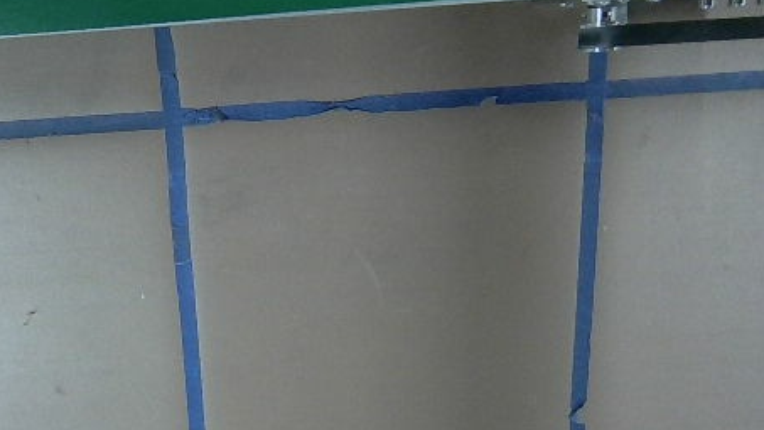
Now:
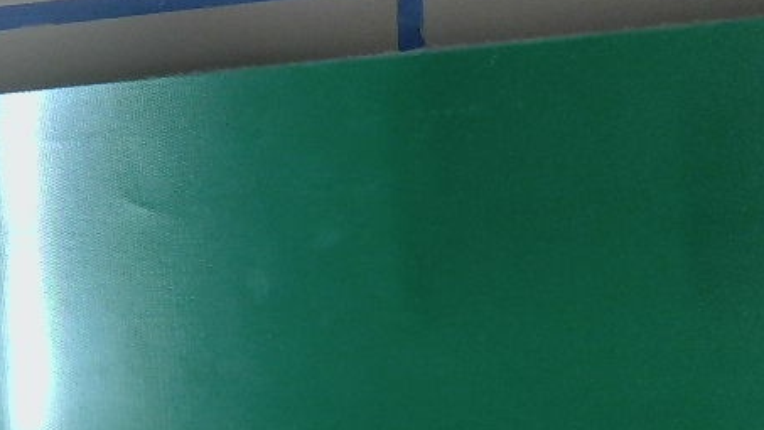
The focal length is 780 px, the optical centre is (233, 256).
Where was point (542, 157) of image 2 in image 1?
out of view
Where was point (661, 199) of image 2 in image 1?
out of view
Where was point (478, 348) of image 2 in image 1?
out of view
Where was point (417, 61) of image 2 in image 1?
out of view
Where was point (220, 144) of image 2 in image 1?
out of view
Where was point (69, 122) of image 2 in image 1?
out of view
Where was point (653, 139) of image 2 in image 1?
out of view
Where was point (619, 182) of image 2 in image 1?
out of view
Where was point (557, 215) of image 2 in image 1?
out of view
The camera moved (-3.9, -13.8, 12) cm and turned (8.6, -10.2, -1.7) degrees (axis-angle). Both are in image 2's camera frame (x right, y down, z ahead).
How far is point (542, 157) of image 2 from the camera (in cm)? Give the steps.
Match in image 1: out of view, so can't triangulate
Depth ~ 24.0 cm
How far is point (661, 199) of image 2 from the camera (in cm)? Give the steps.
Match in image 1: out of view, so can't triangulate
Depth ~ 23.6 cm
